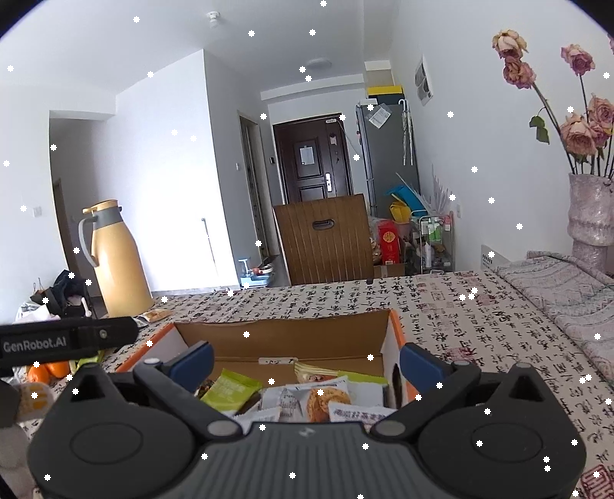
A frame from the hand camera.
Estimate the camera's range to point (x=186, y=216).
2.76 meters
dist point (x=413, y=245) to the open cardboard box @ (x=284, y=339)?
2.08 meters
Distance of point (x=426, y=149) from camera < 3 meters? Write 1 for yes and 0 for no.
1
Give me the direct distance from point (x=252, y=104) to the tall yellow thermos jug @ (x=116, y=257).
3.91 meters
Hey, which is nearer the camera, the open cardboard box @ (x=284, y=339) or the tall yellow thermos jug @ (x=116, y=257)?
The open cardboard box
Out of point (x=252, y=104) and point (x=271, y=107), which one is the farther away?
Point (x=271, y=107)
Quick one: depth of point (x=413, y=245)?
2.23 meters
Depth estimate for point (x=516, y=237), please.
0.94 meters
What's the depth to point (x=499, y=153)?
0.95 meters
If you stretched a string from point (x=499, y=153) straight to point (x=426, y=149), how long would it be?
1.41 meters
